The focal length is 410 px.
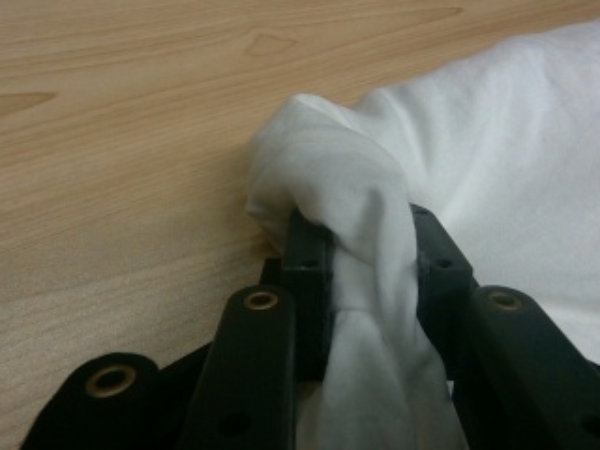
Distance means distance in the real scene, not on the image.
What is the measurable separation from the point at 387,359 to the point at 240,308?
0.099 ft

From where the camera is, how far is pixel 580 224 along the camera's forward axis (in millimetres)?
116

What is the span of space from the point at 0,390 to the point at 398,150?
10.5 cm

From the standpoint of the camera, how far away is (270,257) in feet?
0.33

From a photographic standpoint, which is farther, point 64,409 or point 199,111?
point 199,111

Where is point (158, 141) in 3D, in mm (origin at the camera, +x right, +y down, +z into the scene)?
(-42, -25, 124)

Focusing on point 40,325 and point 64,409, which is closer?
point 64,409

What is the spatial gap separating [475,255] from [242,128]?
8.0cm

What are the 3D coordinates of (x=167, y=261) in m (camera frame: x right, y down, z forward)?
(-0.034, 0.009, 0.107)

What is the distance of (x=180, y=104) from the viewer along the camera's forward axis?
133 mm

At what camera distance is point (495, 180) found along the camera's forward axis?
0.379ft

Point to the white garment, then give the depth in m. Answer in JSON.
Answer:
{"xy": [364, 225], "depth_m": 0.084}

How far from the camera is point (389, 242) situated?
81mm

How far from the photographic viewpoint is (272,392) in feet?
0.17

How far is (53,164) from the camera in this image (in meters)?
0.12

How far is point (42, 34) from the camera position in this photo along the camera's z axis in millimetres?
137

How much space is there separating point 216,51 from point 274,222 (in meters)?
0.08
